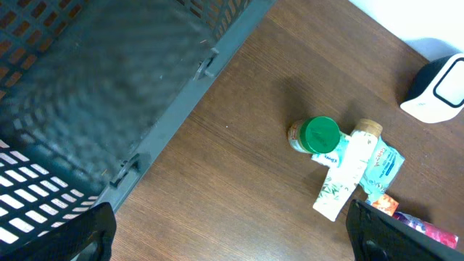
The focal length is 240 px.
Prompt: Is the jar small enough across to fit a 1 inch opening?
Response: No

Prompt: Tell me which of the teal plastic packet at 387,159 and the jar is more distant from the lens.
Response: The teal plastic packet

